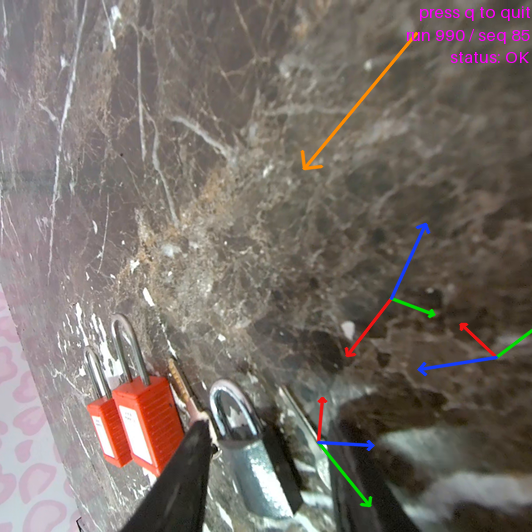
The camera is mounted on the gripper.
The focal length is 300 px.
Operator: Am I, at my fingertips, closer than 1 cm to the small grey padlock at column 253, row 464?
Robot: No
